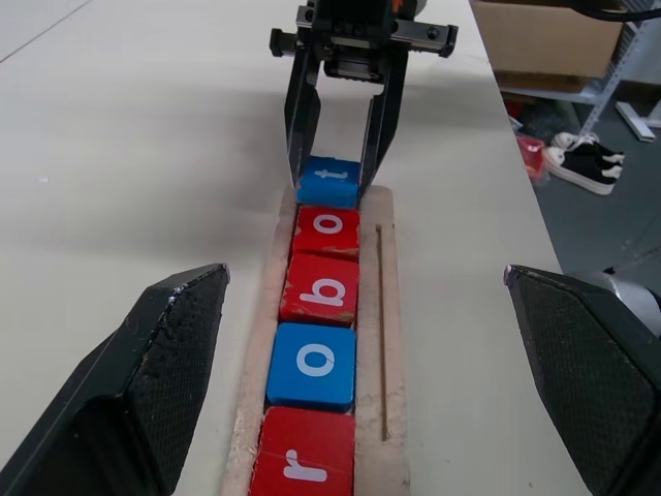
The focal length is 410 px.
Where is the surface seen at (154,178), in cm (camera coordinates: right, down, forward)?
(-9.9, -4.0, 22.6)

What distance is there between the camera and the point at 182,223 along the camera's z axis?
0.205 meters

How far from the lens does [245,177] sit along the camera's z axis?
233 mm

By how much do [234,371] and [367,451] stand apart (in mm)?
57

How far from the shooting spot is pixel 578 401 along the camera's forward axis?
0.072 m

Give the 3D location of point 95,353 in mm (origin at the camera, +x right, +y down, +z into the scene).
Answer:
(-36, 16, 62)

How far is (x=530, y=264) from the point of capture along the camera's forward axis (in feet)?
0.678

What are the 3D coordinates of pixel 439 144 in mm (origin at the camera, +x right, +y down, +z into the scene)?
(73, -72, 274)

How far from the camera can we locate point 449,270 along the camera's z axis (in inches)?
7.84

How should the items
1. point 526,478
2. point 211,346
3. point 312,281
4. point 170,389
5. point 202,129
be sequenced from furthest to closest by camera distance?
point 202,129, point 312,281, point 526,478, point 211,346, point 170,389

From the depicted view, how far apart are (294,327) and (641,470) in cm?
11.7

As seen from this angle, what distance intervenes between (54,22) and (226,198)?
0.288m

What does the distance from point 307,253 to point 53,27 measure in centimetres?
34.0

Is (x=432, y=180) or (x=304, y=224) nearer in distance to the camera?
(x=304, y=224)

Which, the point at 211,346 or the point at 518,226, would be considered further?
the point at 518,226

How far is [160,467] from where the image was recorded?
2.55 inches

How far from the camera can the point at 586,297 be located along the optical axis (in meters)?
0.074

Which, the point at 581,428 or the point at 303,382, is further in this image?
the point at 303,382

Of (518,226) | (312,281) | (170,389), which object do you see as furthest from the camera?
(518,226)

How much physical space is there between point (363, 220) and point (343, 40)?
86 mm

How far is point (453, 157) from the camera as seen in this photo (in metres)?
0.265

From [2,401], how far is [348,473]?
0.123 metres

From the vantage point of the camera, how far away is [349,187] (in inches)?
8.06
